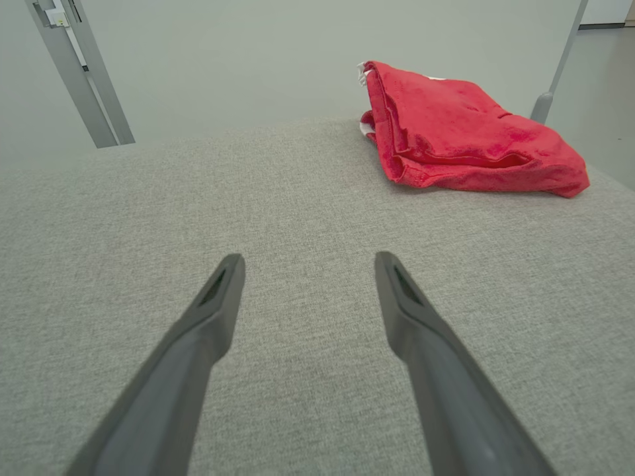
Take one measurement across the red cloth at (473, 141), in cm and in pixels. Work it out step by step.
Actual span ≈ 18.5 cm
Edge pixels: (362, 117), (585, 166)
Span in pixels = √((585 − 362)² + (166 − 117)²) = 228 px
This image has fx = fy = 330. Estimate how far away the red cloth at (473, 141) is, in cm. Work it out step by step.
Depth = focal length × actual span ÷ span in pixels = 330 × 18.5 ÷ 228 = 26.8 cm
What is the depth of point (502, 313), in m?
0.169
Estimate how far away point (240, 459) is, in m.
0.127
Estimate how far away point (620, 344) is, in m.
0.153
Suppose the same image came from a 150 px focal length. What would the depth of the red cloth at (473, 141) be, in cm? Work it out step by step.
Depth = focal length × actual span ÷ span in pixels = 150 × 18.5 ÷ 228 = 12.2 cm
